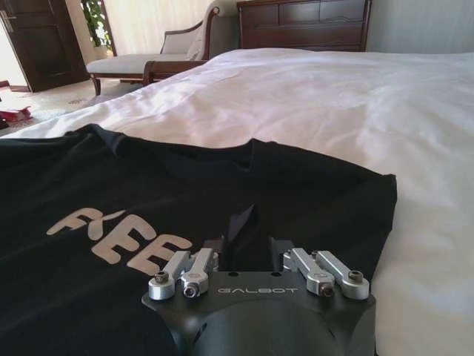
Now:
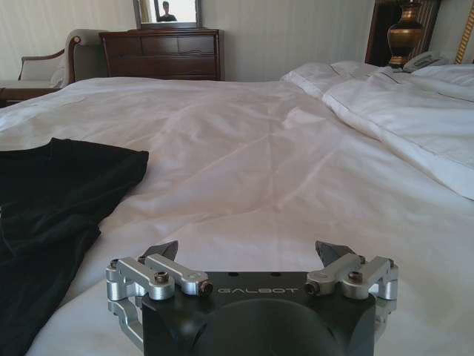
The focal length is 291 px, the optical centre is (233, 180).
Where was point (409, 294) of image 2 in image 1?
out of view
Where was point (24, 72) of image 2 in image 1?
[166, 46]
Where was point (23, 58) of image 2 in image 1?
[166, 33]
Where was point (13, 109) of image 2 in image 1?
[167, 84]
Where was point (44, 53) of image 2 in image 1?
[184, 27]
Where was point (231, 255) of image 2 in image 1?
out of view
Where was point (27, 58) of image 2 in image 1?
[169, 33]
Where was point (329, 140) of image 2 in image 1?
out of view
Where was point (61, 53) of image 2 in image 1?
[198, 25]
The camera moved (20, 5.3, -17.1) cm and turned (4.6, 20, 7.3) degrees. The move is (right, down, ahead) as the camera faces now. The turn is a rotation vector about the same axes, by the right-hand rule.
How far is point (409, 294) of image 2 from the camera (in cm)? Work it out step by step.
Same point in image 1: out of view, so can't triangulate
Depth ≈ 25.1 cm
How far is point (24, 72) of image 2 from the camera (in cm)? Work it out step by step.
Same point in image 1: (166, 46)
Lens distortion: small
With the camera's turn undone = (166, 46) rotated by (-4.6, -20, -7.3) degrees = (31, 71)
Shift in x = 31 - 24 = 7 px, too small to triangulate
Depth ≈ 330.6 cm
